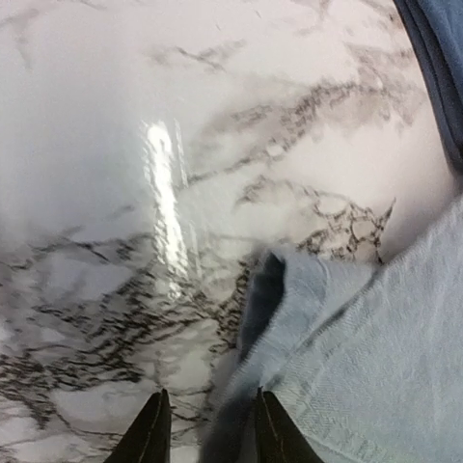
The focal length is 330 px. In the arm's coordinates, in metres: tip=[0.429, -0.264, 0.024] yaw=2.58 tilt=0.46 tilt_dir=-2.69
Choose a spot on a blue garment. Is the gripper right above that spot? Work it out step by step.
Blue garment: pixel (461, 38)
Going straight down, the gripper lands at: (201, 384)
Error right in the picture ≈ 0.136 m
Error up in the picture ≈ 0.153 m
Picture right, in the arm's axes = (cos(yaw), sin(yaw)) = (cos(2.58), sin(2.58)) = (-0.846, 0.533)
Picture up, in the arm's axes = (-sin(yaw), cos(yaw)) = (-0.533, -0.846)
Move = error right × picture right + error up × picture up = 0.136 × (-0.846, 0.533) + 0.153 × (-0.533, -0.846) = (-0.197, -0.057) m
Target = tip + move = (0.429, -0.264) + (-0.197, -0.057) = (0.232, -0.321) m
Length of the move = √((-0.197)² + (-0.057)²) = 0.205 m
Lined up (within 0.02 m)? 0.205 ≥ 0.02, so no
